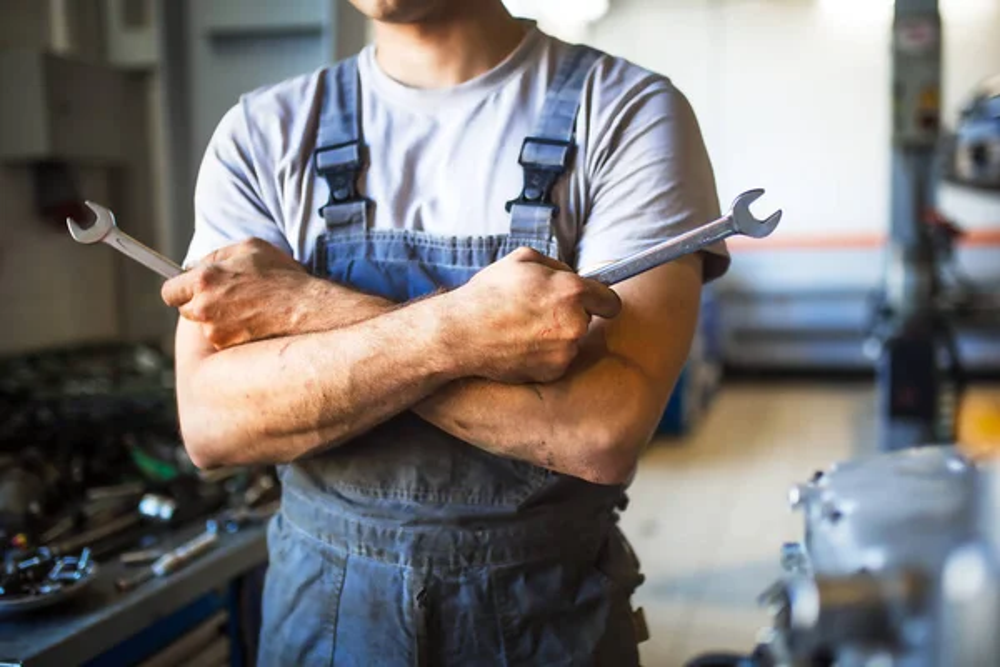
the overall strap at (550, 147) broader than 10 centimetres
no

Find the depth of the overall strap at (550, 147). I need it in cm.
It's about 126 centimetres away.

